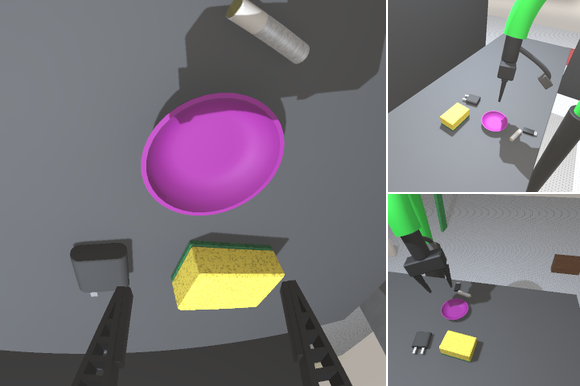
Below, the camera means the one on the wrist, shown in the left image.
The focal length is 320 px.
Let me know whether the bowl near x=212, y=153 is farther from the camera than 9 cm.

yes

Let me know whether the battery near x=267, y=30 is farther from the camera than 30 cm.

no

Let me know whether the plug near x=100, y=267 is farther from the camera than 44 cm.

no

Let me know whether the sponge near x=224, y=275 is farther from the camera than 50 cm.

no

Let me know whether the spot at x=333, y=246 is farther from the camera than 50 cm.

no

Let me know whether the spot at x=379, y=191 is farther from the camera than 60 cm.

no

